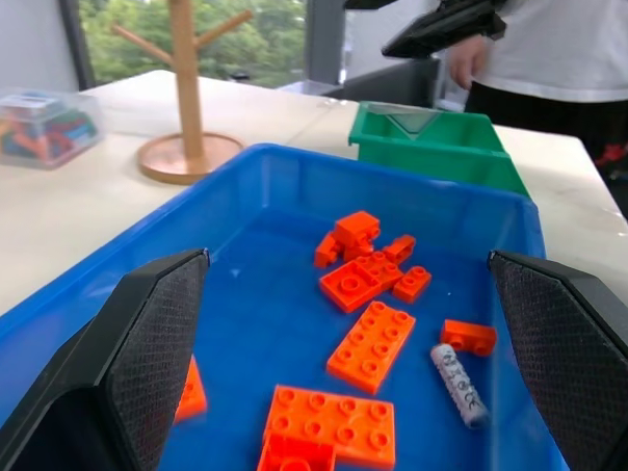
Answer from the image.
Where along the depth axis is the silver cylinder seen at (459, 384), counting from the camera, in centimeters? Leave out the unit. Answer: 21.7
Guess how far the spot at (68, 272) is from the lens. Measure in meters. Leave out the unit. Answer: 0.206
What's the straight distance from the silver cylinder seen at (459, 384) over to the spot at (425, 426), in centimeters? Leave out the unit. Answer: 2.9
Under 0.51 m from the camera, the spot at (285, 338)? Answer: yes
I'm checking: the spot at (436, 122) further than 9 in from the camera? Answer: yes
